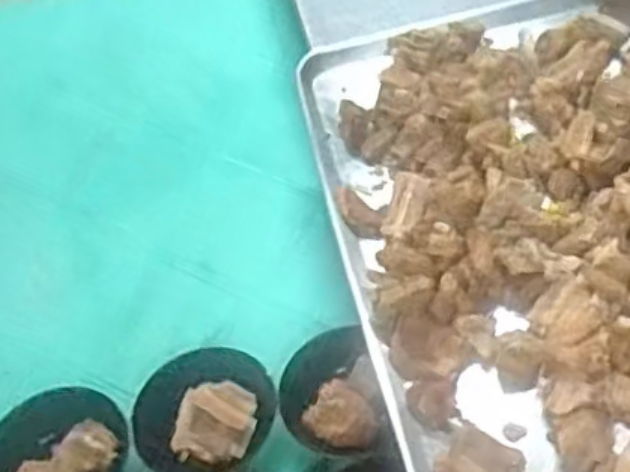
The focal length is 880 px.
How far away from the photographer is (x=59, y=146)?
117.4 centimetres

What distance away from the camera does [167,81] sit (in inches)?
47.38

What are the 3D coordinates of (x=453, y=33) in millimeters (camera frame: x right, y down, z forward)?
(154, -224, 979)

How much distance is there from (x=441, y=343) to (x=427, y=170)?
7.78 inches

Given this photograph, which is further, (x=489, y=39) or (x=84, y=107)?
(x=84, y=107)

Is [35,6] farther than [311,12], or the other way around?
[35,6]

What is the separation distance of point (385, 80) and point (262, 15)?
13.30 inches

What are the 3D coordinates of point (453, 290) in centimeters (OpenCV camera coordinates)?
(12.5, 4.9, 78.5)

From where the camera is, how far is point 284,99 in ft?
3.799

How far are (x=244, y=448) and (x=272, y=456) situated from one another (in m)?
0.030

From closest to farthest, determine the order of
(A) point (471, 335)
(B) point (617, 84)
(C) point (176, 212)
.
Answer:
1. (A) point (471, 335)
2. (B) point (617, 84)
3. (C) point (176, 212)

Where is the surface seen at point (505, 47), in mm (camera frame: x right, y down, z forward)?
(212, -209, 968)

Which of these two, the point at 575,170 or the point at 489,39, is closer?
the point at 575,170

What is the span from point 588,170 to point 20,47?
798 millimetres

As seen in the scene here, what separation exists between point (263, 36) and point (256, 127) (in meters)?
0.148

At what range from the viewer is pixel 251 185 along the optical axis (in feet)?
3.588

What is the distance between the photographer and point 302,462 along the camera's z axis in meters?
0.859

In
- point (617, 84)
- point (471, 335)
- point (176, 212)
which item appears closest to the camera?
point (471, 335)

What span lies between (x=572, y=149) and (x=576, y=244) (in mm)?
123

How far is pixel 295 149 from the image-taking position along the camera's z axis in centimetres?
111.8

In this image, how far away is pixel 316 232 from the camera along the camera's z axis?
1.036m

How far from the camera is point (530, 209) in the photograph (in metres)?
0.779

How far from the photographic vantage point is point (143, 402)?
91.3 centimetres
